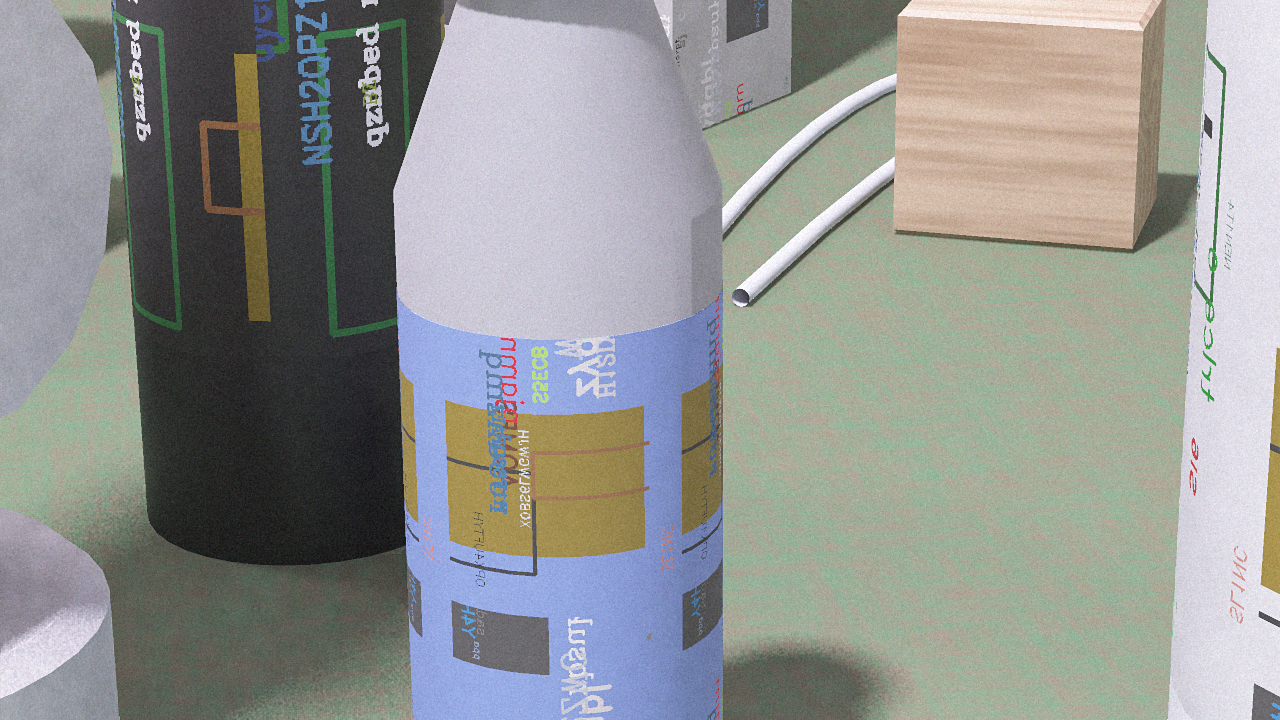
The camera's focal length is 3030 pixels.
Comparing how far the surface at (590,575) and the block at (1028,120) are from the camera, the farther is the block at (1028,120).
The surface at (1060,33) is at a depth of 71 centimeters.
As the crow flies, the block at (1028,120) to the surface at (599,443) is 32 centimeters.
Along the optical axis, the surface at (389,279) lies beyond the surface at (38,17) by 11 centimeters.
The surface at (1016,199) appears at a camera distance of 73 centimeters.
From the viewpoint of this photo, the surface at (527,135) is 41 centimeters away.
